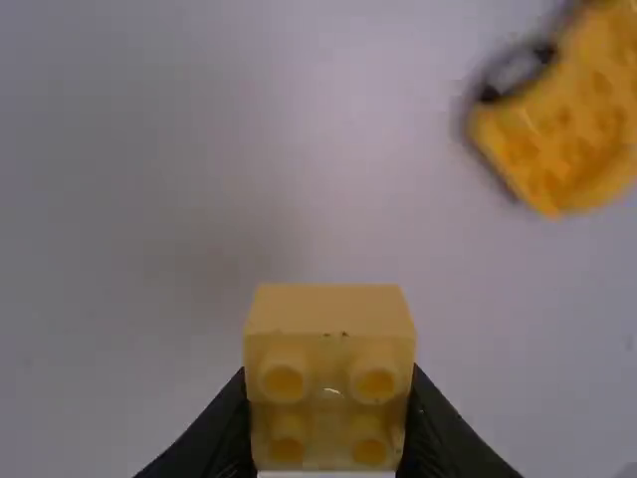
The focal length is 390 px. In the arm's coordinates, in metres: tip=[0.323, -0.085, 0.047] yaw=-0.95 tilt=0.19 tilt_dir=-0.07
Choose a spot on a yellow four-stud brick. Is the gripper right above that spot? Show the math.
Yellow four-stud brick: at (330, 312)
Where the gripper would land: (329, 383)
Gap right in the image ≈ -0.001 m
Gap up in the image ≈ 0.023 m
Image right, in the arm's axes = (cos(yaw), sin(yaw)) = (cos(-0.95), sin(-0.95)) = (0.582, -0.813)
Image up, in the arm's axes = (-sin(yaw), cos(yaw)) = (0.813, 0.582)
Move = gap right × image right + gap up × image up = -0.001 × (0.582, -0.813) + 0.023 × (0.813, 0.582) = (0.018, 0.014) m
Goal = tip + move = (0.323, -0.085) + (0.018, 0.014) = (0.341, -0.071) m
Distance to move = √(0.018² + 0.014²) = 0.023 m
Lined up (within 0.02 m)? 0.023 ≥ 0.02, so no
